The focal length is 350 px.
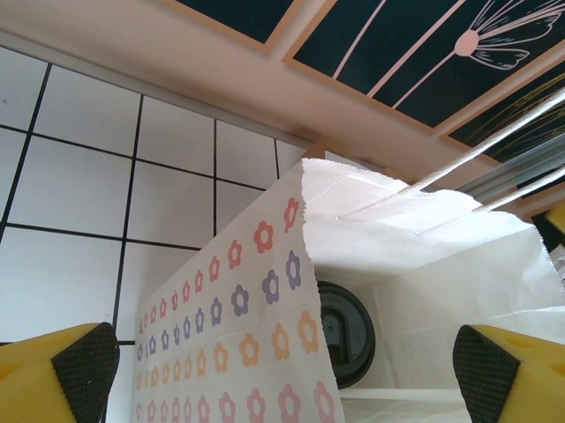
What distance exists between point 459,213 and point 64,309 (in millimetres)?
323

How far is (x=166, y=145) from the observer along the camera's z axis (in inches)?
16.89

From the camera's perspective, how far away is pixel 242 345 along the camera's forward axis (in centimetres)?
16.4

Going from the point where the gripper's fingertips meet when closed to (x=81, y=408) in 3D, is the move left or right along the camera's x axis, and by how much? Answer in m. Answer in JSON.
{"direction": "left", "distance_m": 0.048}

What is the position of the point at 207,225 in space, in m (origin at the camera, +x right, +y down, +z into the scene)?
(-0.088, 0.014, 0.414)

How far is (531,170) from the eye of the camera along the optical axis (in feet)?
2.38

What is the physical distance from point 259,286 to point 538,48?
1.826 ft

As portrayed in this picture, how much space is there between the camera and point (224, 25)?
0.41 meters

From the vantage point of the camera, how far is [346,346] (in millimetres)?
276

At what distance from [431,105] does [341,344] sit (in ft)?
1.47

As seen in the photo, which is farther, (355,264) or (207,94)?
(207,94)

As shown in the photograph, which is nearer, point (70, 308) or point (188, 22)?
point (70, 308)

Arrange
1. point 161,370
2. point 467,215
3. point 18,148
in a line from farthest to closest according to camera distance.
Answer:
point 18,148 → point 161,370 → point 467,215

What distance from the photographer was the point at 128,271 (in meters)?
0.34

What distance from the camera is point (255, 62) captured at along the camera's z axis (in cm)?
46.0

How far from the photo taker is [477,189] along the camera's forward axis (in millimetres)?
806

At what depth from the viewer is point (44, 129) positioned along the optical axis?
0.35 metres

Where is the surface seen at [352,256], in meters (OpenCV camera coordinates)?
(0.058, 0.034, 0.281)

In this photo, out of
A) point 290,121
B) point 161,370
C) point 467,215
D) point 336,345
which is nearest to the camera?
point 467,215

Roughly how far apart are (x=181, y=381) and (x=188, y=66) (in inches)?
15.13

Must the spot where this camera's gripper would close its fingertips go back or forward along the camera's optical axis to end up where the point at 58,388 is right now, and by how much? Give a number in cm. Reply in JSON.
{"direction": "back", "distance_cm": 2.2}

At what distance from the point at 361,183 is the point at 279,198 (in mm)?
43

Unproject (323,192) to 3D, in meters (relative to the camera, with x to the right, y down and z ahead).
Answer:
(0.021, -0.010, 0.174)

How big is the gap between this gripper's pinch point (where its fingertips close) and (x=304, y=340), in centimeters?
3.4

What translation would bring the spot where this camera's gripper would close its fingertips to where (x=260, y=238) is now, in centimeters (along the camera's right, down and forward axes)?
(-1.1, -2.3, 6.9)

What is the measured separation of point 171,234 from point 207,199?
0.219 ft

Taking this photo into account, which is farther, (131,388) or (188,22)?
(188,22)
